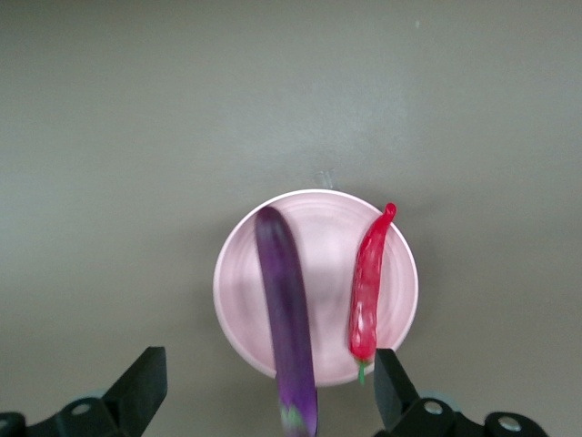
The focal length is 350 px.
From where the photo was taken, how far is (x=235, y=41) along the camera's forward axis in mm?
336

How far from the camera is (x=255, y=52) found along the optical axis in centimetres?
33.6

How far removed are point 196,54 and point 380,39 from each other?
17.6 centimetres

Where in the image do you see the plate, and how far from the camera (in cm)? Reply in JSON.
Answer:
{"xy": [327, 255], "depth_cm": 35.3}

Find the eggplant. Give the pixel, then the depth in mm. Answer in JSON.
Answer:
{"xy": [286, 309], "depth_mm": 326}

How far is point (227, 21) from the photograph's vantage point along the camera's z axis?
1.098 feet

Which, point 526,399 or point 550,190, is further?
point 526,399

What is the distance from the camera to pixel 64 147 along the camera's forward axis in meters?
0.356

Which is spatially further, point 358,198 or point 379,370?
point 358,198

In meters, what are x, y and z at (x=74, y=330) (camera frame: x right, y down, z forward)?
(-0.241, 0.118, 0.384)

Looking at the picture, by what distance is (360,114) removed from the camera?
0.340 meters

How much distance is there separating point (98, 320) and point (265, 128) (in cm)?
27.3

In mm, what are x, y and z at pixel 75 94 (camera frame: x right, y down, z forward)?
(-217, -128, 348)

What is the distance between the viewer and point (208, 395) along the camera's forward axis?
1.274 feet

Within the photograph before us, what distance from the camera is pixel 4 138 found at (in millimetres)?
357

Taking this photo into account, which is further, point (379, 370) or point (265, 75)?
point (265, 75)

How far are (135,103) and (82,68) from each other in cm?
6.2

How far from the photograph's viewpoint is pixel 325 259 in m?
0.354

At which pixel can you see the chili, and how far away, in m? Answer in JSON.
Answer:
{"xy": [367, 287], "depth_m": 0.336}

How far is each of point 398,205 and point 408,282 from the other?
77 millimetres
